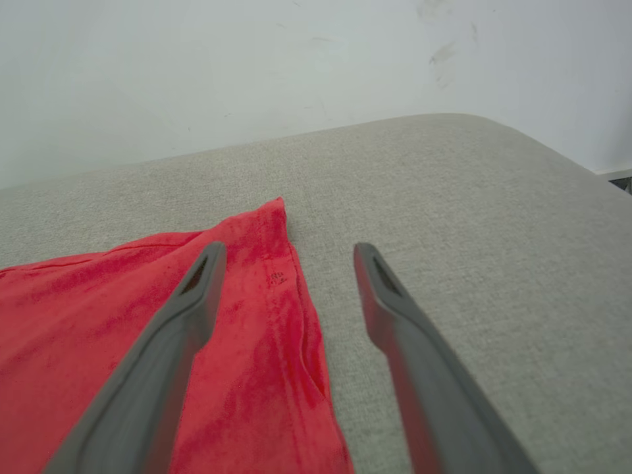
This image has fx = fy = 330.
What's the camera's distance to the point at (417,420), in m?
0.067m.
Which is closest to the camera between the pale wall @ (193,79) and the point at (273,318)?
The point at (273,318).
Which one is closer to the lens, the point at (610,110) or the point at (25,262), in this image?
The point at (25,262).
